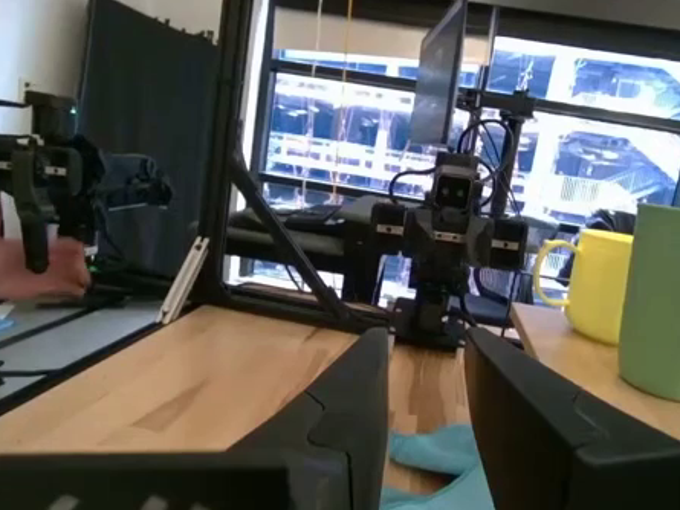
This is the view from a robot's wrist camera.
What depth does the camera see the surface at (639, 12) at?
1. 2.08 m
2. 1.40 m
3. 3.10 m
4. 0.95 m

3

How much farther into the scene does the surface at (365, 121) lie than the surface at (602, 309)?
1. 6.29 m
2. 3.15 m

2

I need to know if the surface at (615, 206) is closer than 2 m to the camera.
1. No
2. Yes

1

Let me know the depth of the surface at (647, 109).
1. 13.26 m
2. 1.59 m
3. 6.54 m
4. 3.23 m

4

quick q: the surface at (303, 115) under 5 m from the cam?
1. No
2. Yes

2

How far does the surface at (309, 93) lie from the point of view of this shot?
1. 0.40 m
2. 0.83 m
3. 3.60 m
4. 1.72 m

3

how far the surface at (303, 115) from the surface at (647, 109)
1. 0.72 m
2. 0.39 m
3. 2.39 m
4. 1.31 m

3

